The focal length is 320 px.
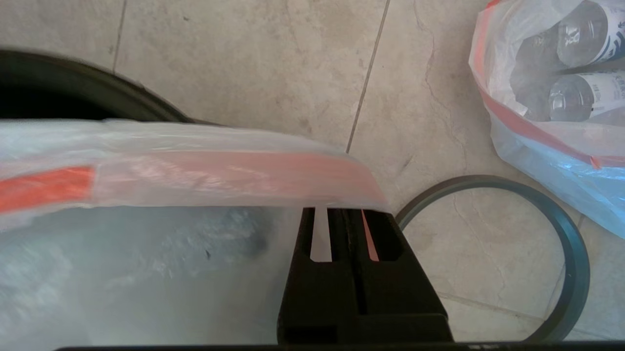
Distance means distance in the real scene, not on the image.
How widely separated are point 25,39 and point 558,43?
2.010 feet

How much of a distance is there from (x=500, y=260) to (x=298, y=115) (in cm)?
30.9

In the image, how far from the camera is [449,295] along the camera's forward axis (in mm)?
396

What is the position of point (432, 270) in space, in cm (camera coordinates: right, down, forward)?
(15.0, 11.8, 39.5)

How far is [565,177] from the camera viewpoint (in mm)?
315

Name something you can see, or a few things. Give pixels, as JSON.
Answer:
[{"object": "dark-grey rim ring", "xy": [562, 229]}]

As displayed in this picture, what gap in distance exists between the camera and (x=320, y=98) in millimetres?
383

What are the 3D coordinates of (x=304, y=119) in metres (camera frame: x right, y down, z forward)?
(-0.011, -0.070, 0.386)

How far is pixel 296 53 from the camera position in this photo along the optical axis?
14.98 inches

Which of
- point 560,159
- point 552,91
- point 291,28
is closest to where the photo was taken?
point 560,159

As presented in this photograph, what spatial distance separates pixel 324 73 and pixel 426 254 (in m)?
0.257

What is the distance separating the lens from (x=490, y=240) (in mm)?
386

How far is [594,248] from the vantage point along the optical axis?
382 millimetres

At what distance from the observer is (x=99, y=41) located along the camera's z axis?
0.389 m

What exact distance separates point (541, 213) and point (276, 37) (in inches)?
15.27

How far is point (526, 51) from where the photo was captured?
31.1 cm

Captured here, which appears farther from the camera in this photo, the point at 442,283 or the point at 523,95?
the point at 442,283
